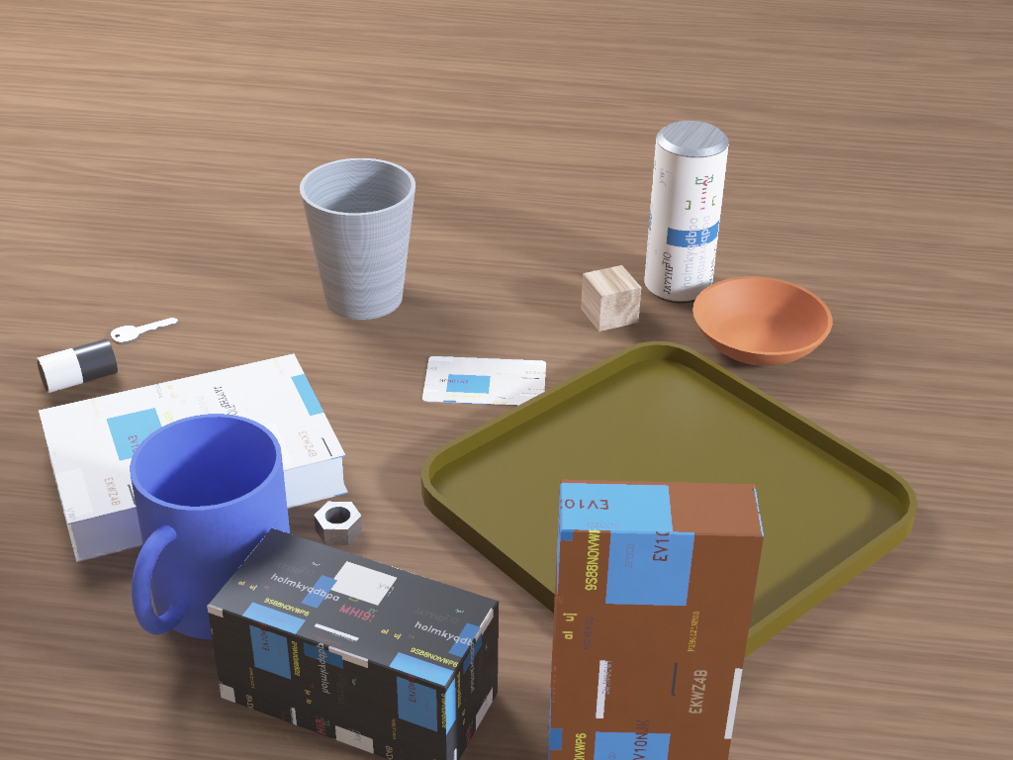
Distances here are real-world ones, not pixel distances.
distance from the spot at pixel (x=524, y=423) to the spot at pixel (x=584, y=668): 32.2 centimetres
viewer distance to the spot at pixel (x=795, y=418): 100.2 centimetres
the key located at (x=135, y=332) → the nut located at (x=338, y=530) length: 28.3 centimetres
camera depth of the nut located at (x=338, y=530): 91.0 centimetres
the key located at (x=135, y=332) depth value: 109.4 centimetres
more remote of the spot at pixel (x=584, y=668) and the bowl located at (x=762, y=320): the bowl located at (x=762, y=320)
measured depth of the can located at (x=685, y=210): 108.6 centimetres
